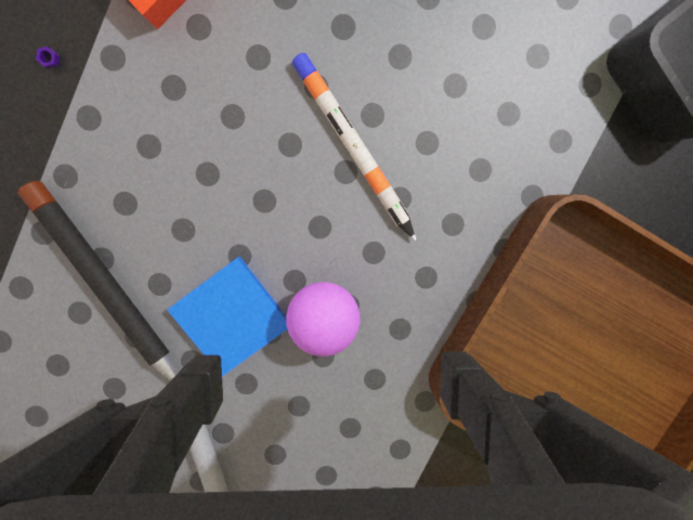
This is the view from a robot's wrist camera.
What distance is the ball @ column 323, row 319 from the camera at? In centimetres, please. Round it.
24 centimetres
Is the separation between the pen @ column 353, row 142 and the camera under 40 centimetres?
Yes
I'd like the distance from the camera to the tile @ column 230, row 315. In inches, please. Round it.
11 inches
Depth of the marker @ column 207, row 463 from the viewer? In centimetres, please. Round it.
28 centimetres
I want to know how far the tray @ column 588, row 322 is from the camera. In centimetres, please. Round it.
29 centimetres
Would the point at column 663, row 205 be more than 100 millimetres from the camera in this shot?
Yes
